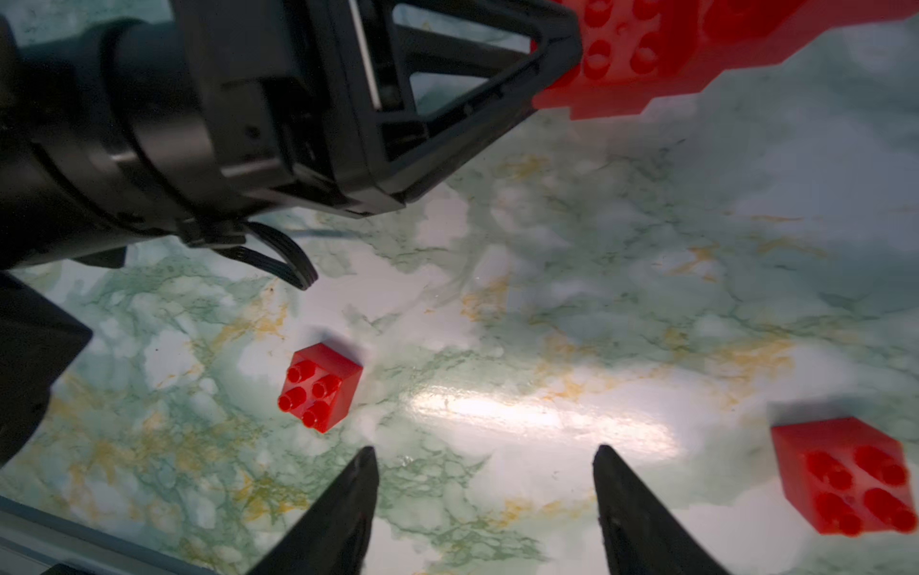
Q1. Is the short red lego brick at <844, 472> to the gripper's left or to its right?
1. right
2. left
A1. 1

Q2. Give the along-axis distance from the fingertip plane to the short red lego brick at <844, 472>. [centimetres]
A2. 1.6 cm

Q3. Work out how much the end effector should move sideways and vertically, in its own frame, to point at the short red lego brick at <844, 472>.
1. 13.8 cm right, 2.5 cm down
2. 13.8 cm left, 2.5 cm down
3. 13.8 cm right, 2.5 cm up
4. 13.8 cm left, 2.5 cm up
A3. 1

